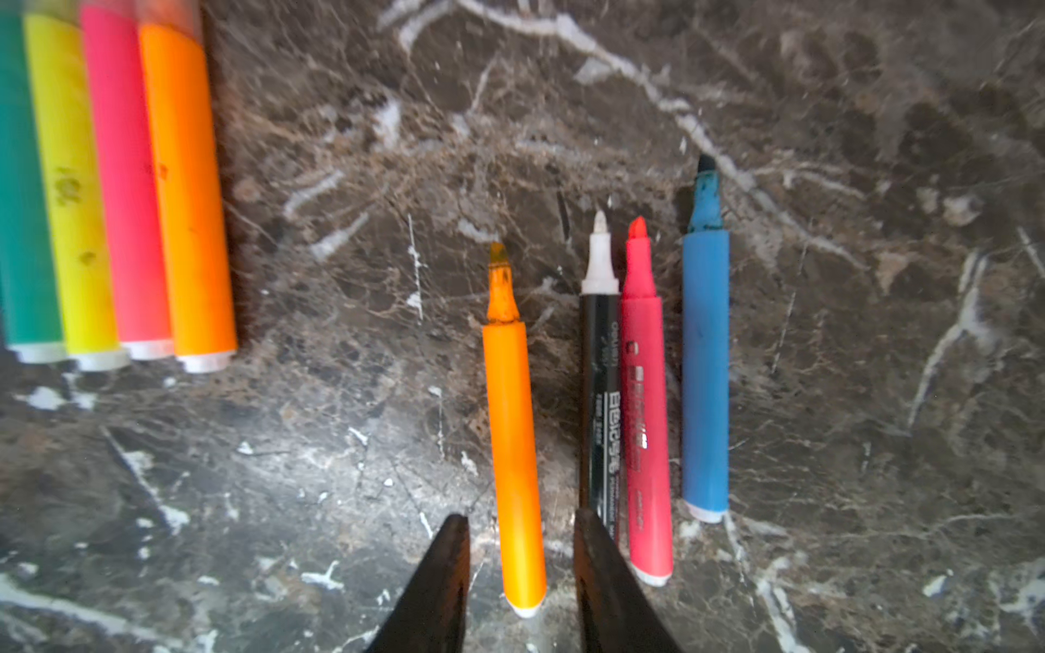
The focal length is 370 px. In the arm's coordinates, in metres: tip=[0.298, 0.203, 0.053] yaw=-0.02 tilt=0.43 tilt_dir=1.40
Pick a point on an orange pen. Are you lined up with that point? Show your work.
Orange pen: at (509, 400)
Spot straight below the gripper: (517, 484)
Offset right in the image ≈ -0.003 m
Offset up in the image ≈ 0.026 m
Image right, in the arm's axes = (cos(yaw), sin(yaw)) = (cos(-0.02), sin(-0.02)) = (1.000, -0.020)
Image up, in the arm's axes = (-sin(yaw), cos(yaw)) = (0.020, 1.000)
Move = offset right · image right + offset up · image up = -0.003 · (1.000, -0.020) + 0.026 · (0.020, 1.000) = (-0.002, 0.026) m
New position = tip + move = (0.298, 0.203) + (-0.002, 0.026) = (0.296, 0.229) m
Distance to move = √((-0.002)² + 0.026²) = 0.026 m
Lined up (within 0.02 m)? 0.026 ≥ 0.02, so no
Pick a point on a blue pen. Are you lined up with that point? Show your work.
Blue pen: at (705, 243)
Spot straight below the gripper: (517, 484)
Offset right in the image ≈ 0.066 m
Offset up in the image ≈ 0.075 m
Image right, in the arm's axes = (cos(yaw), sin(yaw)) = (cos(-0.02), sin(-0.02)) = (1.000, -0.020)
Image up, in the arm's axes = (-sin(yaw), cos(yaw)) = (0.020, 1.000)
Move = offset right · image right + offset up · image up = 0.066 · (1.000, -0.020) + 0.075 · (0.020, 1.000) = (0.068, 0.074) m
New position = tip + move = (0.298, 0.203) + (0.068, 0.074) = (0.366, 0.277) m
Distance to move = √(0.068² + 0.074²) = 0.100 m
Lined up (within 0.02 m)? 0.100 ≥ 0.02, so no
